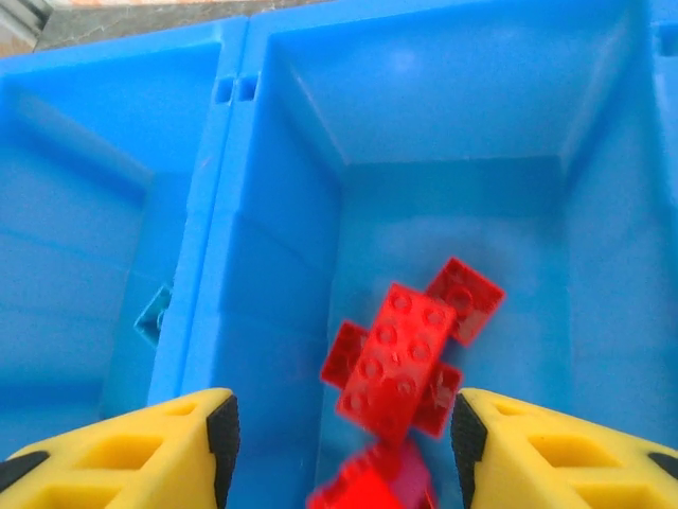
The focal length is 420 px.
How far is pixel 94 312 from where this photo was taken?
0.866ft

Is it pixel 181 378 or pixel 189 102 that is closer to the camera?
pixel 181 378

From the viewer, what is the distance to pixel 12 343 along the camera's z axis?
21.7cm

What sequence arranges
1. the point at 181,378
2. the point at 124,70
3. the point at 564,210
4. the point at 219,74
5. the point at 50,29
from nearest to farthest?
1. the point at 181,378
2. the point at 219,74
3. the point at 124,70
4. the point at 564,210
5. the point at 50,29

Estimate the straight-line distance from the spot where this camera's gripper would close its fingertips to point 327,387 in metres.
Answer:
0.14

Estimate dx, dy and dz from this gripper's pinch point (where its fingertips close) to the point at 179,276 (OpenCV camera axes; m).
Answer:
(-0.058, -0.026, 0.053)

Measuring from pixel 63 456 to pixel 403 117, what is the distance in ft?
0.62

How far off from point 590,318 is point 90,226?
0.28m

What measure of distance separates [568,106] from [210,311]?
17.5cm

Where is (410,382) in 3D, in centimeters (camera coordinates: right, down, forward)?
(2.8, 5.5, 17.5)

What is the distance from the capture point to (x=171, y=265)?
0.28 m

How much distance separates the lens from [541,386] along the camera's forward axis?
20.1 cm

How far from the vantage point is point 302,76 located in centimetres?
18.7

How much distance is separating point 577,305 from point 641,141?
0.297 ft

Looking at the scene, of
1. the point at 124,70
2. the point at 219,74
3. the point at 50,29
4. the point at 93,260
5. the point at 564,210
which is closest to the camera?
the point at 219,74

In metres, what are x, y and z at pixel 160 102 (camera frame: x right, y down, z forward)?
(-0.098, -0.079, 0.219)

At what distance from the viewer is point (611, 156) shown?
15.5 centimetres

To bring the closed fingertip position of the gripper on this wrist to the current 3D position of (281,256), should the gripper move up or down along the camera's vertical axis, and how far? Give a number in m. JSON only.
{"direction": "up", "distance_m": 0.033}

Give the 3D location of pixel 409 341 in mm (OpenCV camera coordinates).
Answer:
(29, 39, 180)

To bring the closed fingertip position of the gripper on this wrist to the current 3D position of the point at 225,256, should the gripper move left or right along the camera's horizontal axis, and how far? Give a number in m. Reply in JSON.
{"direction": "left", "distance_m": 0.041}

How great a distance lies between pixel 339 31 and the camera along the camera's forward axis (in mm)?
161

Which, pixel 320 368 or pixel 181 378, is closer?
pixel 181 378

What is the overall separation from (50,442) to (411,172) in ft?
0.71

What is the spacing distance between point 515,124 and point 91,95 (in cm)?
22.3

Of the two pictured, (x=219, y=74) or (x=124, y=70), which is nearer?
(x=219, y=74)

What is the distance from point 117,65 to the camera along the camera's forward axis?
196 millimetres

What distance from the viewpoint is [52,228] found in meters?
0.24
